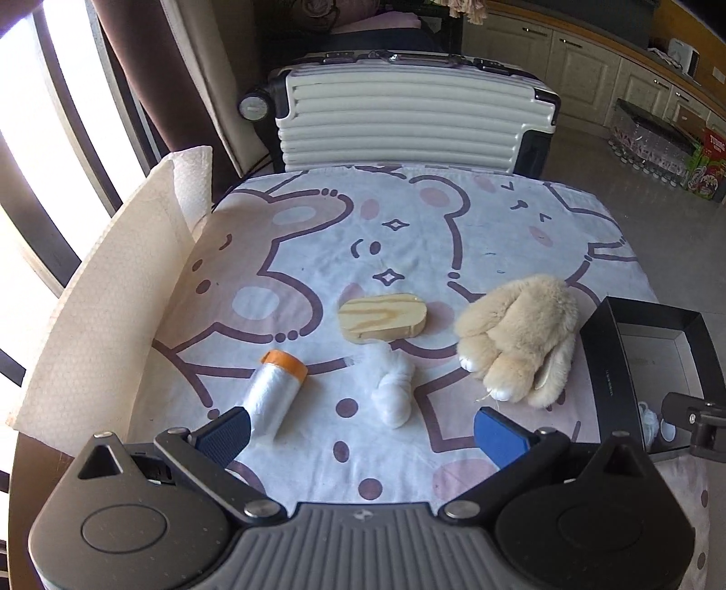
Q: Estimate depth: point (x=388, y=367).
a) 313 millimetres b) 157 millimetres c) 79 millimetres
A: a)
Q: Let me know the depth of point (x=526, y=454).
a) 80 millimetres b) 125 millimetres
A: a)
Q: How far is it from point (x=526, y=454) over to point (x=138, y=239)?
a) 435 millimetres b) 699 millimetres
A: a)
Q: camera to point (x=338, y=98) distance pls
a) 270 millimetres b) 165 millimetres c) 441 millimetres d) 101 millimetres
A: c)
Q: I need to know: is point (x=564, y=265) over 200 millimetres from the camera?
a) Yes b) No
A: a)
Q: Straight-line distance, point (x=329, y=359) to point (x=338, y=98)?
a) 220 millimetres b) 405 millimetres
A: b)
